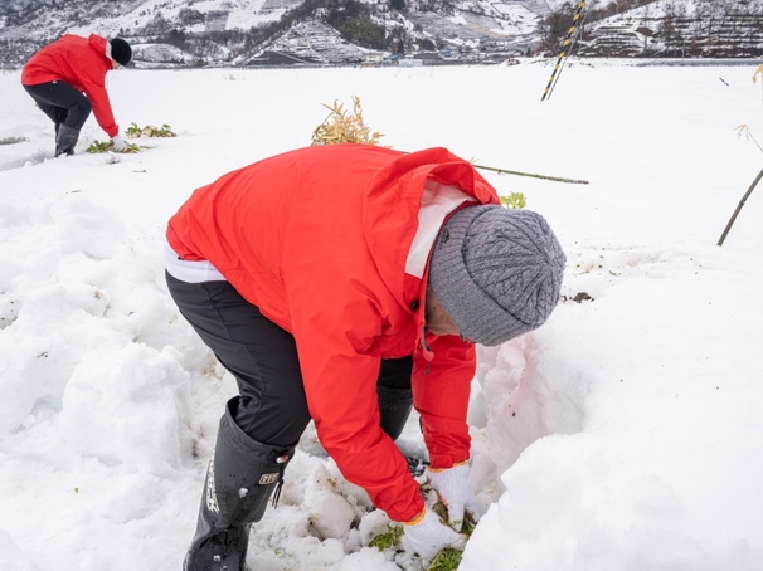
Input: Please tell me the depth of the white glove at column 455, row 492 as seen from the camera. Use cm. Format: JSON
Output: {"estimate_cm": 146.8}
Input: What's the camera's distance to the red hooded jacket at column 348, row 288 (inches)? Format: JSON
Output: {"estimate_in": 41.0}
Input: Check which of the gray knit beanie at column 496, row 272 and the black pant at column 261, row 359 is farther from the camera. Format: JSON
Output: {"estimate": "black pant"}
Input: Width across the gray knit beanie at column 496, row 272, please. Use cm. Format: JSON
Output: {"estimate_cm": 22.1}
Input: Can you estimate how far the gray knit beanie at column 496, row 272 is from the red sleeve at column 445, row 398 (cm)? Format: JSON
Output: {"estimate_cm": 48.6}
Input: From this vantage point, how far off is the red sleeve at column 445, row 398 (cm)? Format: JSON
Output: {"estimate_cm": 144.0}
